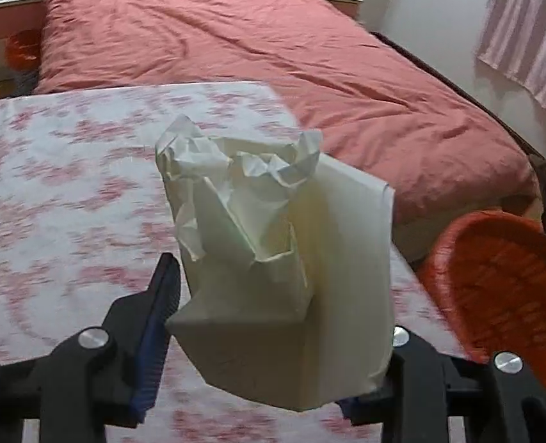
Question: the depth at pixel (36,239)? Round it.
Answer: 28 centimeters.

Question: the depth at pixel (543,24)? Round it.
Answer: 179 centimeters.

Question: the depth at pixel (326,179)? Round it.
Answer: 8 centimeters.

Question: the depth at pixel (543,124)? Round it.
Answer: 204 centimeters.

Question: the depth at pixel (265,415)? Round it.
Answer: 23 centimeters.

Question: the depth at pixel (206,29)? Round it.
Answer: 133 centimeters.

